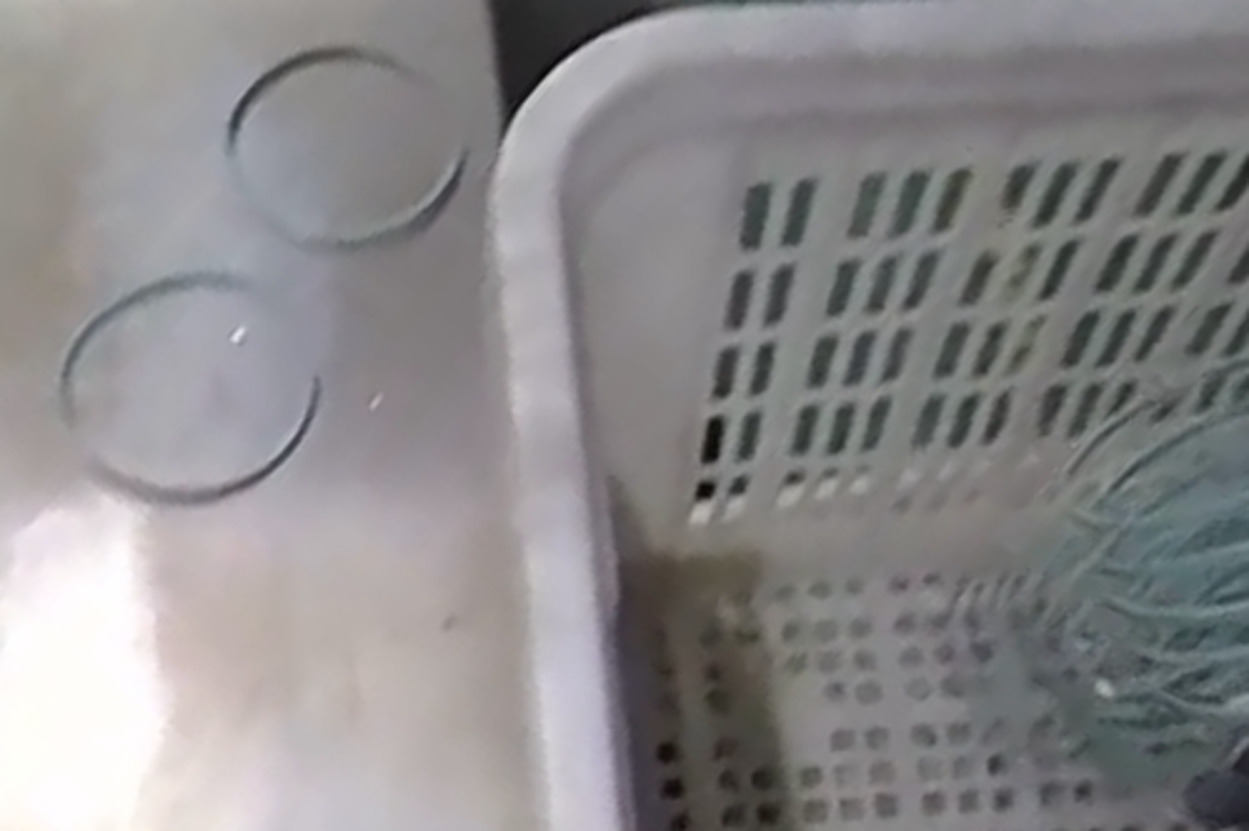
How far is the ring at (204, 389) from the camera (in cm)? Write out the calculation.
Opposite edges: (55, 389), (322, 389)
Real span: about 11.6 cm
Span in the image = 322 - 55 = 267 px
Focal length: about 1870 px
Distance = focal length * real span / span in the image = 1870 * 11.6 / 267 = 81.2 cm
